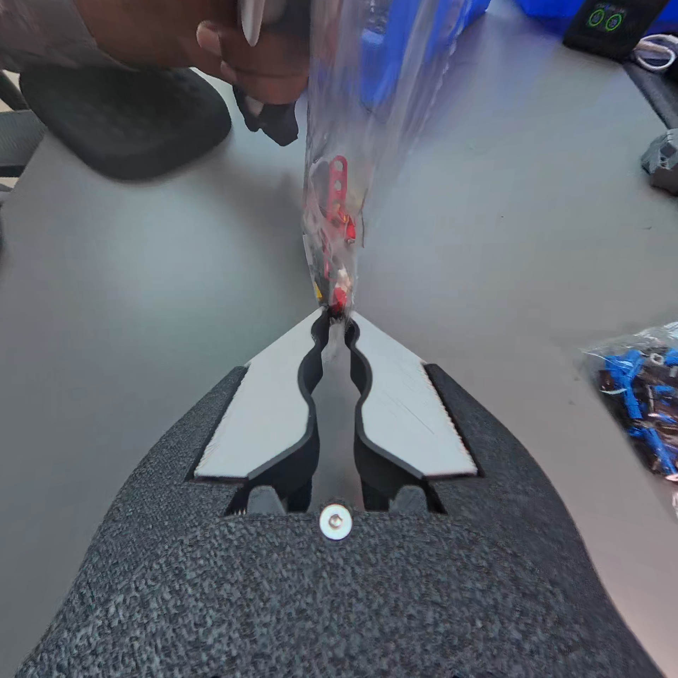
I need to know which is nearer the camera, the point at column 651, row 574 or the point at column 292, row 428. The point at column 292, row 428
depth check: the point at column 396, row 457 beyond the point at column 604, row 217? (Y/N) N
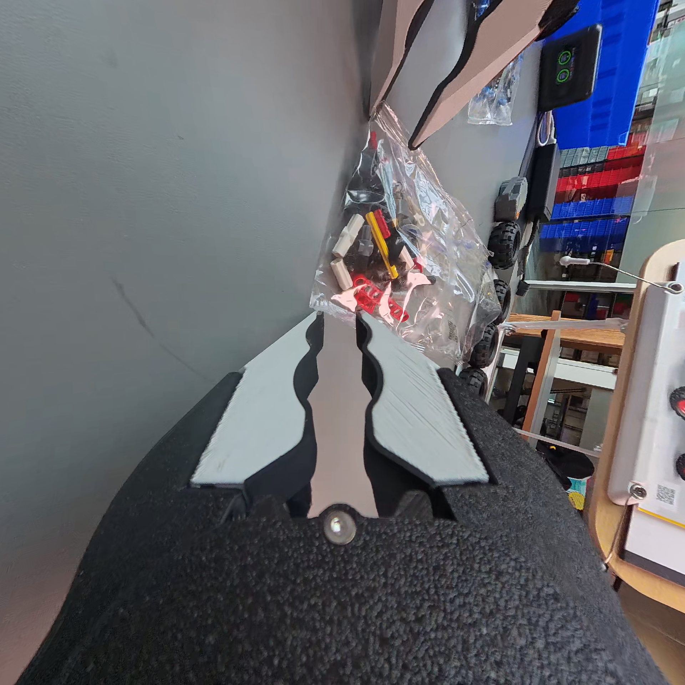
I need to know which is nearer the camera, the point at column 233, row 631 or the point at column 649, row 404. The point at column 233, row 631
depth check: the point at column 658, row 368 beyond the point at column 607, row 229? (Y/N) N
